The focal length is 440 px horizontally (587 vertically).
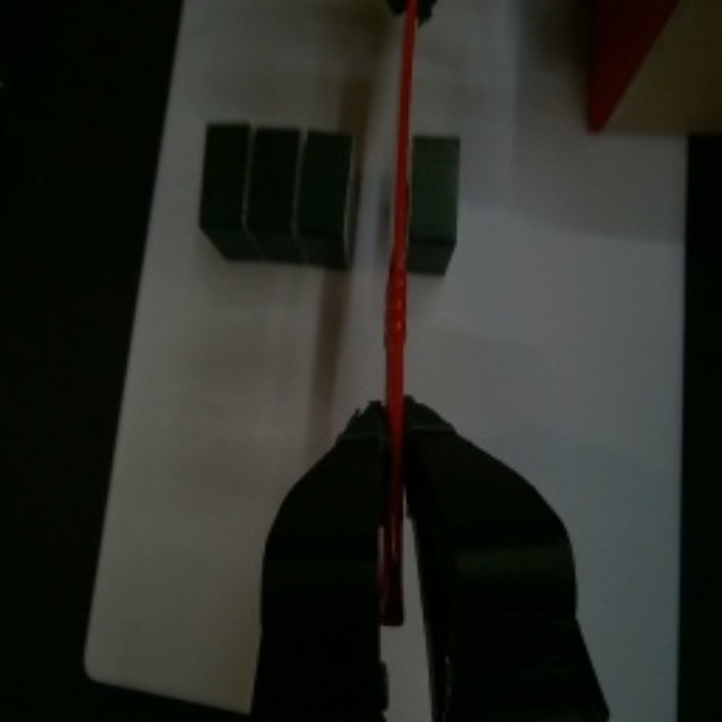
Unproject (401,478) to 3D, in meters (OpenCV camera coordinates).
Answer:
(0.010, 0.022, 0.113)

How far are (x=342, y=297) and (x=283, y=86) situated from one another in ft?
0.340

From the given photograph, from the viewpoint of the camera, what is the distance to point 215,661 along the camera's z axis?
216 mm

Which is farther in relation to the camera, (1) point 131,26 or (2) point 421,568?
(1) point 131,26

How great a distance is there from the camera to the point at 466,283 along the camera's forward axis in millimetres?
238

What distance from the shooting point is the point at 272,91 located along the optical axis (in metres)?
0.257

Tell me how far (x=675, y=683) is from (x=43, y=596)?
0.313 meters

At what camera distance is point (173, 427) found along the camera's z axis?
0.232m

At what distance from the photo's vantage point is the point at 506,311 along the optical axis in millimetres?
236

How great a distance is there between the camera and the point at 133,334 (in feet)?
0.784

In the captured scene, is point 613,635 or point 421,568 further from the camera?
point 613,635

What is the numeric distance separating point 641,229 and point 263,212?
0.200 metres

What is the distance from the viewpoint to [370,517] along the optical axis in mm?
79

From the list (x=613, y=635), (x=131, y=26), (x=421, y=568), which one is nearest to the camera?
(x=421, y=568)

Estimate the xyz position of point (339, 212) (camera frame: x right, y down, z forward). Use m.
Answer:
(-0.011, -0.050, 0.197)

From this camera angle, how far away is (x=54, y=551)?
0.742ft

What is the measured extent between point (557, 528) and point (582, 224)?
0.674 ft

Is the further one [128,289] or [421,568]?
[128,289]

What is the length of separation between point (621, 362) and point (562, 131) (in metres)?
0.102

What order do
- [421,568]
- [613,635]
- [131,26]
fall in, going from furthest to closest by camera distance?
[131,26] → [613,635] → [421,568]

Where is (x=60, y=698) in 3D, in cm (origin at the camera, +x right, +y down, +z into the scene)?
(-15.0, 12.5, 21.7)

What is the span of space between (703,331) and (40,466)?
0.352 meters

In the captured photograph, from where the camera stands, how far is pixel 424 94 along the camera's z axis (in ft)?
0.828
